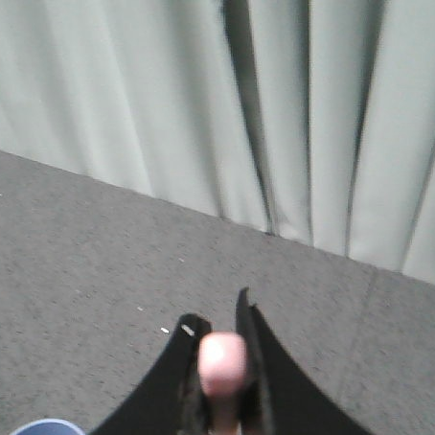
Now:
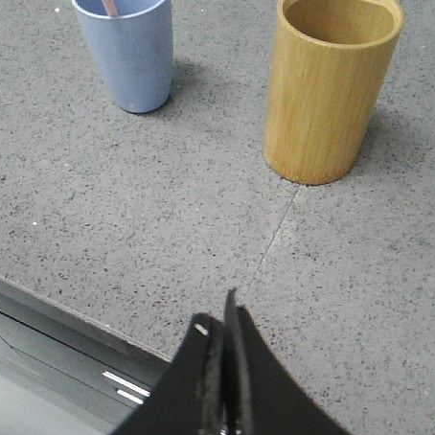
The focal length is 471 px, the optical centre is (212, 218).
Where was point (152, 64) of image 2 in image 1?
out of view
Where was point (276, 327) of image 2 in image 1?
out of view
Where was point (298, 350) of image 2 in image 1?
out of view
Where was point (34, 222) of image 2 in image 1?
out of view
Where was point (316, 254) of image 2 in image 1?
out of view
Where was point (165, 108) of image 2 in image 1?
out of view
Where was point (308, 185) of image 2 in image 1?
out of view
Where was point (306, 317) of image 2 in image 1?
out of view
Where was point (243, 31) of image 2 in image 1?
hidden
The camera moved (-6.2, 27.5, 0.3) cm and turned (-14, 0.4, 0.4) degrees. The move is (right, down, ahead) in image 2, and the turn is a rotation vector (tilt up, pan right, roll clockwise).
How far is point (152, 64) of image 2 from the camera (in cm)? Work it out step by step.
Match in image 1: out of view, so can't triangulate
Depth ~ 40.0 cm
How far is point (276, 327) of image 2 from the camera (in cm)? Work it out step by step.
Match in image 1: out of view, so can't triangulate
Depth ~ 32.2 cm
